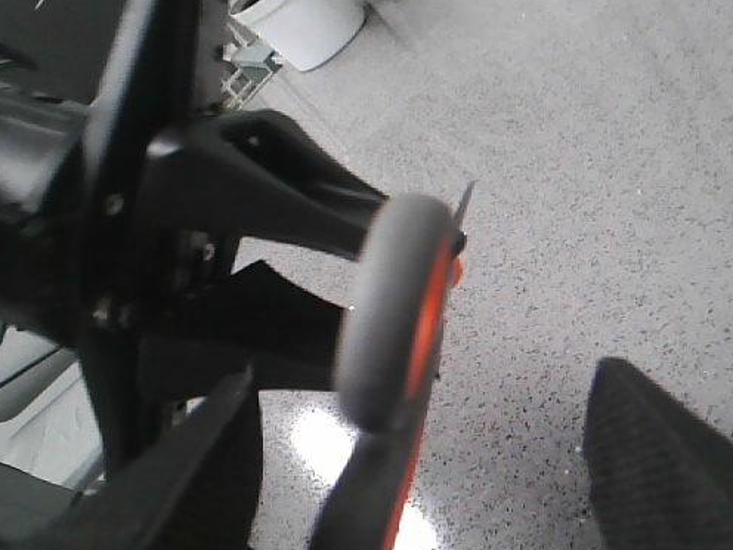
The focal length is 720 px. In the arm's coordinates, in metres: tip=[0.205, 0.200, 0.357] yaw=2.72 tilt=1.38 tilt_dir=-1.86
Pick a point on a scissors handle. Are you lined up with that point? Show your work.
Scissors handle: at (398, 312)
Spot straight below the gripper: (429, 419)
Error right in the picture: about 0.006 m (as if seen from straight overhead; perspective puts the point's pixel left of the landing spot)
Error up in the picture: about 0.007 m
Picture right, in the arm's axes = (cos(yaw), sin(yaw)) = (cos(2.72), sin(2.72)) = (-0.912, 0.409)
Picture up, in the arm's axes = (-sin(yaw), cos(yaw)) = (-0.409, -0.912)
Move = error right * picture right + error up * picture up = 0.006 * (-0.912, 0.409) + 0.007 * (-0.409, -0.912) = (-0.008, -0.004) m
Target = tip + move = (0.205, 0.200) + (-0.008, -0.004) = (0.197, 0.196) m
Distance to move = sqrt((-0.008)^2 + (-0.004)^2) = 0.009 m
Lined up (within 0.02 m)? 0.009 < 0.02, so yes
